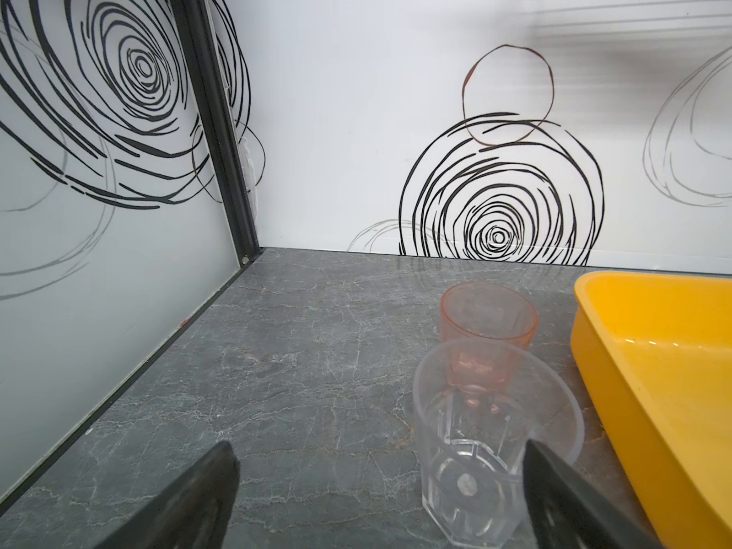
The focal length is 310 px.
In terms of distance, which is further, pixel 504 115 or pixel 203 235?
pixel 203 235

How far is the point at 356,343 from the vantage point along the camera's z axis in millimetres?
328

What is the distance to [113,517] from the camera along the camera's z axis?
7.94 inches

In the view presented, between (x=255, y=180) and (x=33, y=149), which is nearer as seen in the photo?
(x=33, y=149)

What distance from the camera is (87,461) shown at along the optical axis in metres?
0.233

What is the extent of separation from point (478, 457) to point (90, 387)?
1.222 feet

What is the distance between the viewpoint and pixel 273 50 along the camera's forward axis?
0.456 metres

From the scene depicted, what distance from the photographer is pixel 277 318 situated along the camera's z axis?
36.6 centimetres

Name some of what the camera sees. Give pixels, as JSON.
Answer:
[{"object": "clear cup", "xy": [476, 456]}, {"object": "pinkish cup", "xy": [489, 314]}]

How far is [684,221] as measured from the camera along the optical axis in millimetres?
434

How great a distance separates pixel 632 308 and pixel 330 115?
0.448 metres

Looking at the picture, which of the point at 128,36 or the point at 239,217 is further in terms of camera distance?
the point at 239,217

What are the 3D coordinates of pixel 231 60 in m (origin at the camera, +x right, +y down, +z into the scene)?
(-0.200, -0.300, 0.474)

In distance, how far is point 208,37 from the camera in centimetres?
44.5

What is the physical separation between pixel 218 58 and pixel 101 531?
528 mm

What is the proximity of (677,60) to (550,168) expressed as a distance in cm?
16.9

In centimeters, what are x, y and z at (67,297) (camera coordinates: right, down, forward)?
(-28.1, 2.0, 30.3)

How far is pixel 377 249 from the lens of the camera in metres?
0.548
